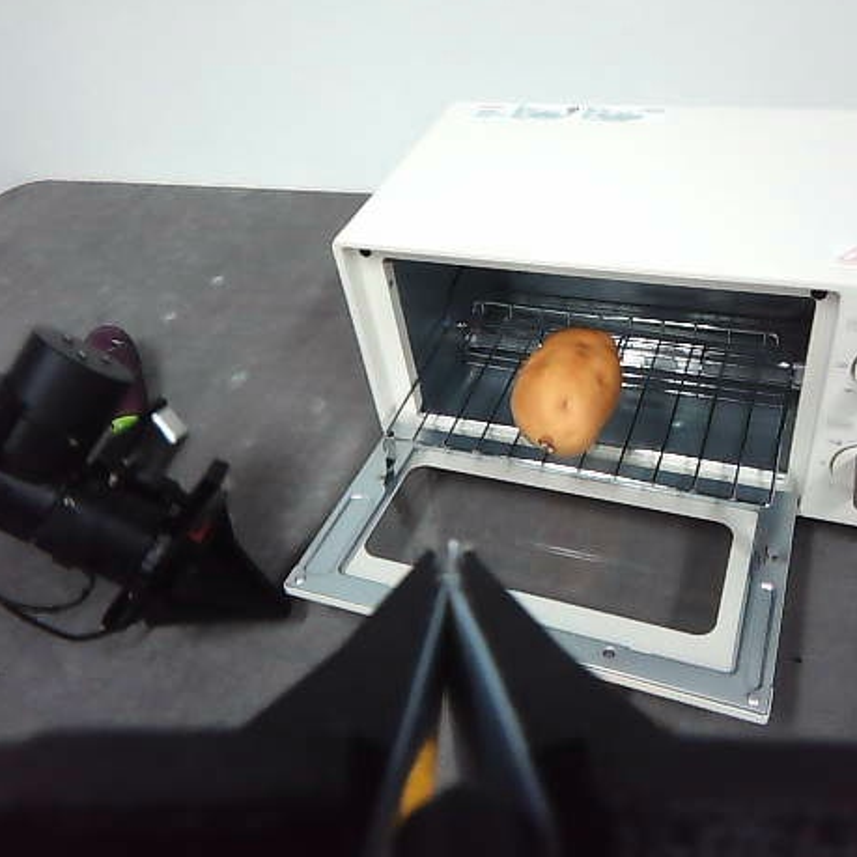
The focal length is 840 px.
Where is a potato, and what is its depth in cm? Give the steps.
Position in the image: (566, 385)
Opposite edges: (526, 366), (612, 410)
Span in pixels = √((612 − 526)² + (410 − 366)²) = 97 px
True span ≈ 5.9 cm
Distance from the camera = focal length × true span / span in pixels = 840 × 5.9 / 97 = 51.1 cm
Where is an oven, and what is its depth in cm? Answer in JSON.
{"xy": [790, 348], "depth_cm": 61.0}
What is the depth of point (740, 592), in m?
0.486
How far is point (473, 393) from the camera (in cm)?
65.5
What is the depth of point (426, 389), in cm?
61.5
